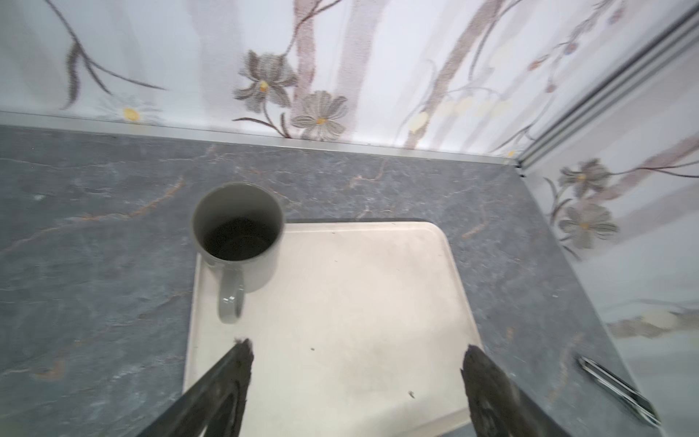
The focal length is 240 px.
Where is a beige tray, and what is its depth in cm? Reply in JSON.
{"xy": [358, 323], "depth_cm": 33.1}
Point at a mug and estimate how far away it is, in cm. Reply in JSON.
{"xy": [239, 214], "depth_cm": 27.3}
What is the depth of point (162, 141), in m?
0.357
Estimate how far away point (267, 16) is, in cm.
30.7
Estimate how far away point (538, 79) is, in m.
0.489
